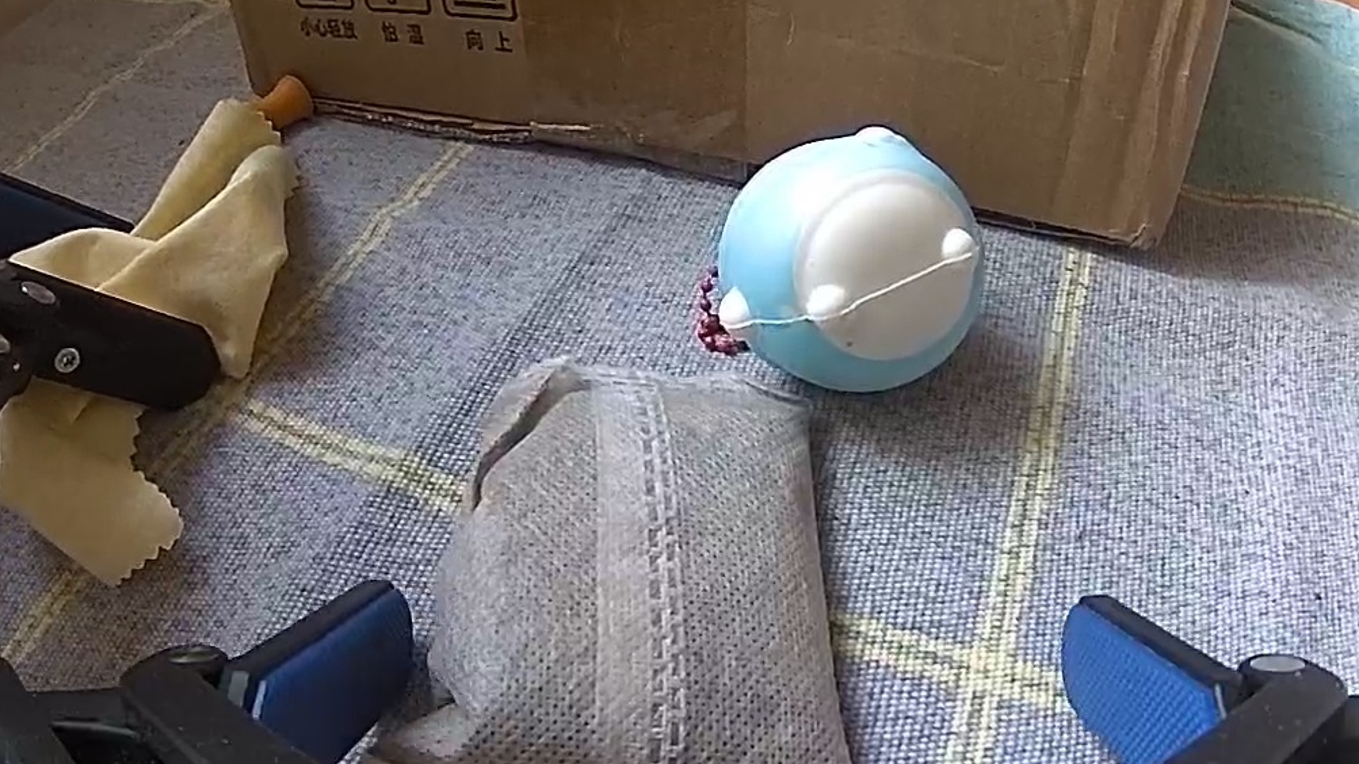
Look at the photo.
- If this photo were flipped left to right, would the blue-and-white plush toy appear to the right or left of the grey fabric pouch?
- left
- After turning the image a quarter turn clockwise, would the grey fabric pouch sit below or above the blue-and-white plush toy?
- above
